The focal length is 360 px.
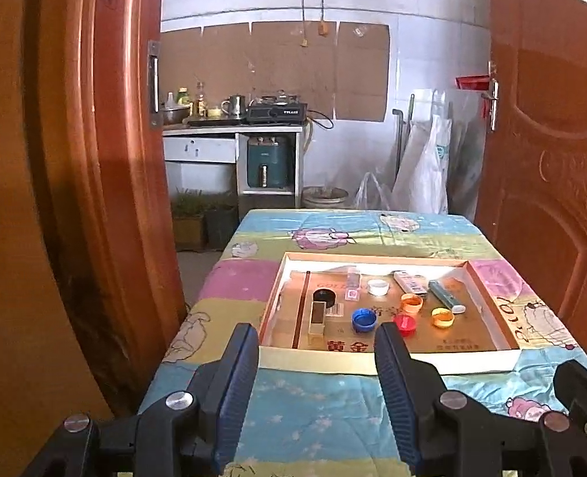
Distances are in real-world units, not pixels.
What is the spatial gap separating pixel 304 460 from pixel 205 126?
5.844ft

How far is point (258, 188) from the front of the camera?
6.529ft

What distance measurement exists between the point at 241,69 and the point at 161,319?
2.111 metres

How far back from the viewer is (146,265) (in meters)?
0.374

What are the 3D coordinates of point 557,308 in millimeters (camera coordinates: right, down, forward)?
(668, 179, 712)

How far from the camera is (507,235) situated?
986mm

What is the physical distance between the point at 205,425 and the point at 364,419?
0.278 m

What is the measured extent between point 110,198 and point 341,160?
208.3 centimetres

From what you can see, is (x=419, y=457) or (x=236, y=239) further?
(x=236, y=239)

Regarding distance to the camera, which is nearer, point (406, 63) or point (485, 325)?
point (485, 325)

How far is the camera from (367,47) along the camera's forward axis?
6.597 ft

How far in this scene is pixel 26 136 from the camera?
248 mm

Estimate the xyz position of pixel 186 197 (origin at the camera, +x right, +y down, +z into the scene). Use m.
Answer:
(-0.683, -0.257, 2.178)

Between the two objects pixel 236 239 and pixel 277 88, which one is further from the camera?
pixel 277 88

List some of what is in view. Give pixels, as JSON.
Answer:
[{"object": "tray floor", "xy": [350, 347]}]

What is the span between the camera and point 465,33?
1887 millimetres

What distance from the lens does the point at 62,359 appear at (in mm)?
232

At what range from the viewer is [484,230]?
3.812 feet
